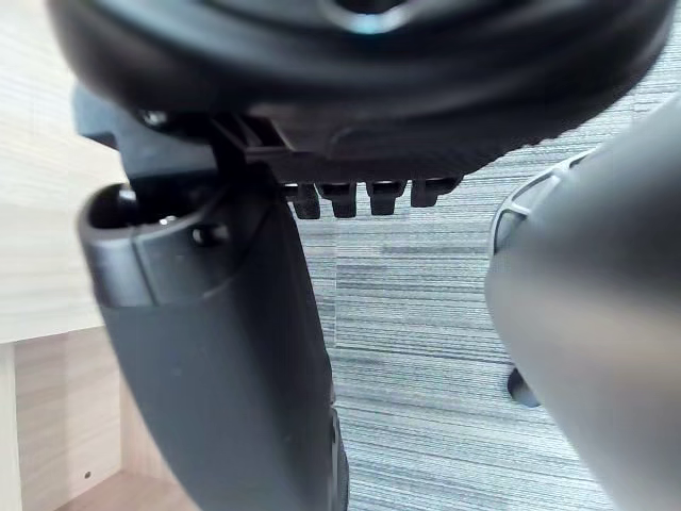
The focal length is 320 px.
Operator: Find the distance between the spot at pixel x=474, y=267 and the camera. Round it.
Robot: 57 centimetres
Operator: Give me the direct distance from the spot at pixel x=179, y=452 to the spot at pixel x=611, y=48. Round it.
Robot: 10 centimetres
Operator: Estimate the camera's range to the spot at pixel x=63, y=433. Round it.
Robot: 56 centimetres
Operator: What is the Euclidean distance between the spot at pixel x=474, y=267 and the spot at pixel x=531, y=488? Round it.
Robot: 38 centimetres
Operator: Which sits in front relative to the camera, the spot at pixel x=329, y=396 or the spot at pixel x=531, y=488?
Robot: the spot at pixel x=329, y=396
